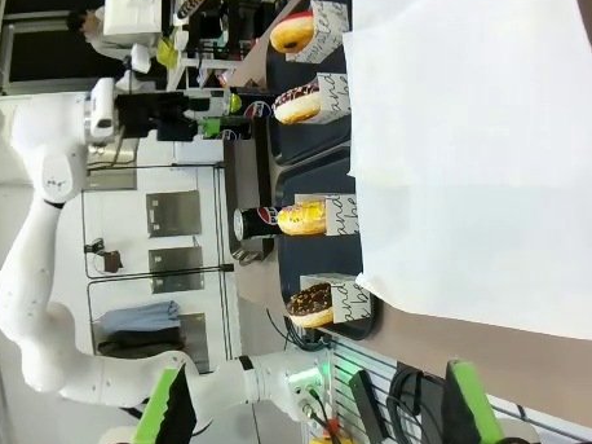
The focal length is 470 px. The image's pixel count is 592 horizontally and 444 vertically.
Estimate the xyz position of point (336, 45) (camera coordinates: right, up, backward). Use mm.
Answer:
(55, 238, -607)

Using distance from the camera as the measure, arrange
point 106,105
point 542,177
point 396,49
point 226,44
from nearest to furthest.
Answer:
point 542,177, point 396,49, point 106,105, point 226,44

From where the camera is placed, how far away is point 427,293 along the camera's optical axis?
1.456ft

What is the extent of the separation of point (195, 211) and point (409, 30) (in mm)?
2960

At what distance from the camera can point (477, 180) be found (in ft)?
1.245

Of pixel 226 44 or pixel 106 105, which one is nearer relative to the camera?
pixel 106 105

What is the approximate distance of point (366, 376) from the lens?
83.4cm

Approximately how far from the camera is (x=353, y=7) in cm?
55.2

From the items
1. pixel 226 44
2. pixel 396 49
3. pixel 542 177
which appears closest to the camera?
pixel 542 177

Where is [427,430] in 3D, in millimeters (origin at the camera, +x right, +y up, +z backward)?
(203, -318, -658)

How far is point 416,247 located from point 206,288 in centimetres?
291.6

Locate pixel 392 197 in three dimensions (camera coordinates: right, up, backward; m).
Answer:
(0.100, 0.026, -0.482)

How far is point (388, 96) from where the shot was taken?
47.3 cm

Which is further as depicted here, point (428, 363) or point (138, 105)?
point (138, 105)

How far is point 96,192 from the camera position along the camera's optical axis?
10.163 feet

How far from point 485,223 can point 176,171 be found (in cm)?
307.4

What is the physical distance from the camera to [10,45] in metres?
3.101

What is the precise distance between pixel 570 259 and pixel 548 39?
0.524 feet

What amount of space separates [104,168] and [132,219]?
408 millimetres

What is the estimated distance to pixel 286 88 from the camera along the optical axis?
769mm

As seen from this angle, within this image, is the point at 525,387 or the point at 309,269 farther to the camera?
the point at 309,269

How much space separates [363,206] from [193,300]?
9.380 feet

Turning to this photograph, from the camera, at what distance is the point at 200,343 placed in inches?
126.37
